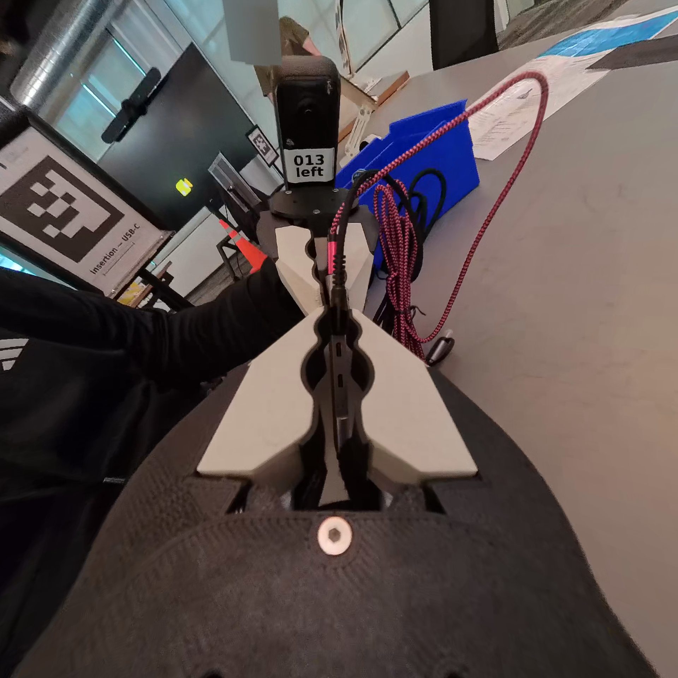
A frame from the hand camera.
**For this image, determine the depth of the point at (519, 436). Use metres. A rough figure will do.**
around 0.18 metres

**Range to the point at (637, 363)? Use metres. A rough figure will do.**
around 0.17 metres

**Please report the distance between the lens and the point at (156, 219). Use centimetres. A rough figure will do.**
around 71 centimetres

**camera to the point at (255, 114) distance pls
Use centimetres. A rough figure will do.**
around 409 centimetres

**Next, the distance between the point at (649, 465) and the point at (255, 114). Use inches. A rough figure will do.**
around 209 inches

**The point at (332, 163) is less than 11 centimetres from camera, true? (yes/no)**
no

